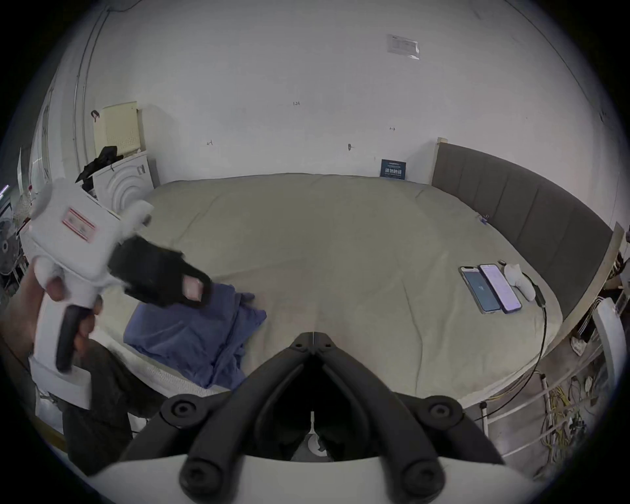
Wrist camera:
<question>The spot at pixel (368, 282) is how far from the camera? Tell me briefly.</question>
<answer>Roughly 350 mm from the viewpoint.</answer>
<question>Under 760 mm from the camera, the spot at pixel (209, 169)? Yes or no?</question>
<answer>No</answer>
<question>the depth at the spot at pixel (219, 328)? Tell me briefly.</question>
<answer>Somewhere near 220 mm.</answer>
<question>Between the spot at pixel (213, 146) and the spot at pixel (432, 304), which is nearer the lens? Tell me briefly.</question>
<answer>It looks like the spot at pixel (432, 304) is nearer.</answer>
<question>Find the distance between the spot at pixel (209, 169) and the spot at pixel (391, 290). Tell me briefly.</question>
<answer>Roughly 1427 mm in a straight line.</answer>
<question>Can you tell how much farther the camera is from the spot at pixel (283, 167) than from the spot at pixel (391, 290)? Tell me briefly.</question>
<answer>817 mm, approximately.</answer>
